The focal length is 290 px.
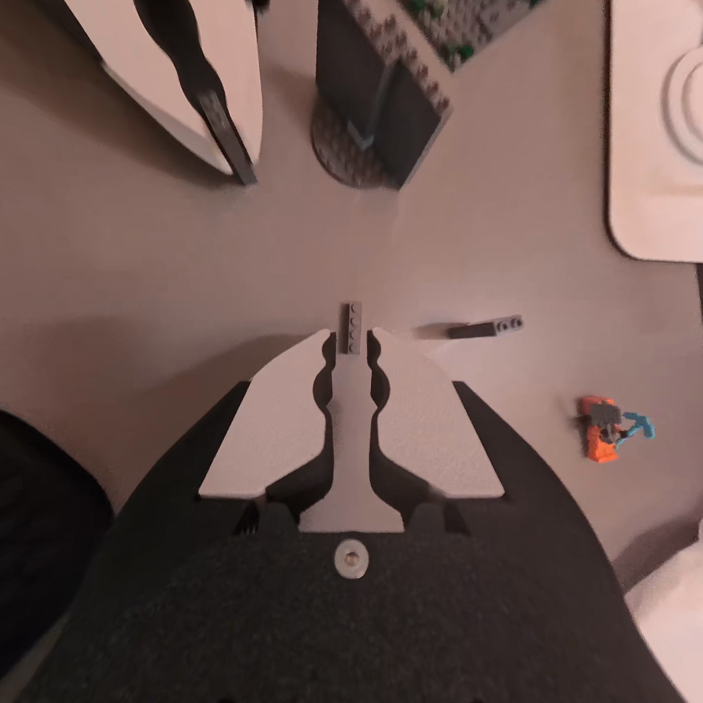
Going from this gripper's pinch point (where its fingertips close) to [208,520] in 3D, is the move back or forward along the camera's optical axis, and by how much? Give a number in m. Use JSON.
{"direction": "back", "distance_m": 0.085}

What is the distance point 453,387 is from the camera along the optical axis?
0.092m

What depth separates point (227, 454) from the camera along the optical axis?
0.071 m

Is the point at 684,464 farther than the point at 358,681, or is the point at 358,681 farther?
the point at 684,464

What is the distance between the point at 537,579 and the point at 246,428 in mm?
67

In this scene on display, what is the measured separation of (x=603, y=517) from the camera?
21.4 cm

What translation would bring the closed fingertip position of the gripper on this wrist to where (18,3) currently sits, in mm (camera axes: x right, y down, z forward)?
(-180, -180, 16)

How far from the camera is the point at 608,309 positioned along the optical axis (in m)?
0.213

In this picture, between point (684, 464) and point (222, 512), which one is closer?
point (222, 512)

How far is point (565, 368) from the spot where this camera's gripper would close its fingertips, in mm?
166

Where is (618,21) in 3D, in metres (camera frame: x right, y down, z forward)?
(0.189, -0.233, 0.208)

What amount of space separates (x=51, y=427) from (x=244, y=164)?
178 millimetres

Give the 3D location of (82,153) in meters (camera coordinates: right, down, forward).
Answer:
(-0.150, -0.111, 0.165)

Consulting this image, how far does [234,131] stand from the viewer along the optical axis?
0.142 meters

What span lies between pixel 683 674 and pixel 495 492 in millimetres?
314

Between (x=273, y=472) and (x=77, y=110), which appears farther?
(x=77, y=110)

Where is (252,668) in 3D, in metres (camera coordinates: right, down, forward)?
(-0.013, 0.042, 0.039)

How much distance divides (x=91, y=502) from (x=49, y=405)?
0.190ft

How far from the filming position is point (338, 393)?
18.6cm

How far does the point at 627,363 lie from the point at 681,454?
0.085 meters

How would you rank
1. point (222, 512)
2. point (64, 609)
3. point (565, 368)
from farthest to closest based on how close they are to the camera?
point (565, 368)
point (64, 609)
point (222, 512)

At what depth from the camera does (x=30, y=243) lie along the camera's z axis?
16.1 centimetres

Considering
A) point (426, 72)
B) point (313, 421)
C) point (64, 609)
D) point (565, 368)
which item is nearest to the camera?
point (313, 421)

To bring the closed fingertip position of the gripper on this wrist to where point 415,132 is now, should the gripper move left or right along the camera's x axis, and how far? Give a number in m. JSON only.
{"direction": "right", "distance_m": 0.032}

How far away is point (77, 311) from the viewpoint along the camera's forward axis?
0.541 ft

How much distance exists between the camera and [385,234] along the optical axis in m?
0.190
